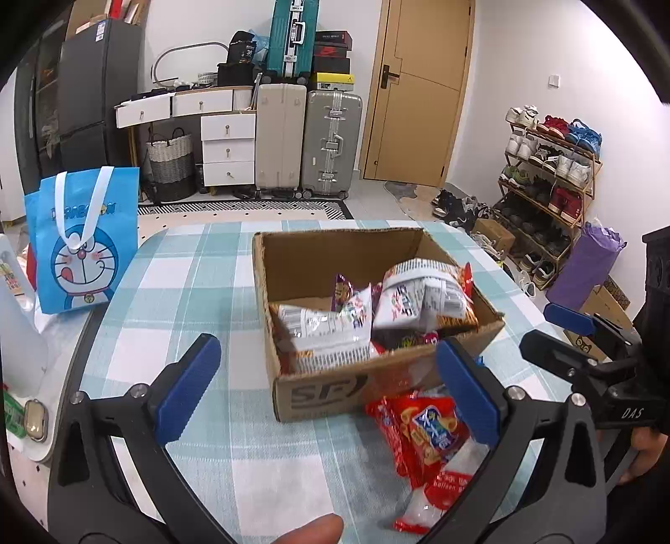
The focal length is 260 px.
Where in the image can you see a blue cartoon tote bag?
(83, 243)

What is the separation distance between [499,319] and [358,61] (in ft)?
7.714

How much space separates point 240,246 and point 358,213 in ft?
4.524

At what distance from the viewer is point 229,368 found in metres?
0.242

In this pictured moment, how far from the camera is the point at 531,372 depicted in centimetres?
25.6

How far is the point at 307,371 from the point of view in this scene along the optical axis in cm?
17.1

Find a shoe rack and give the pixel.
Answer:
[548, 188]

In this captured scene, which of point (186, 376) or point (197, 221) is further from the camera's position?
point (197, 221)

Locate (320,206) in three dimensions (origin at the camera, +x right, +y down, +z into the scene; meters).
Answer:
(-0.048, -0.373, 1.706)

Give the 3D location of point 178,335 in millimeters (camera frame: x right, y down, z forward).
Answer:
(-178, 87, 262)

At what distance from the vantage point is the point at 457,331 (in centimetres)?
18.8

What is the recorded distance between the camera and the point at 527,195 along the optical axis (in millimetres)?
1310

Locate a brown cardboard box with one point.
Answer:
(318, 389)

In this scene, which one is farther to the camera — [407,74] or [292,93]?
[407,74]

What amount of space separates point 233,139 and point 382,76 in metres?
1.443

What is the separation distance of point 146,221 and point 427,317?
1.723 meters

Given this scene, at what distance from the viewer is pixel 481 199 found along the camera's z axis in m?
2.152

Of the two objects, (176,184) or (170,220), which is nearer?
(170,220)

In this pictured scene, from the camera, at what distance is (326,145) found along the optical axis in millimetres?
1590

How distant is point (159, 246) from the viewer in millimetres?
398
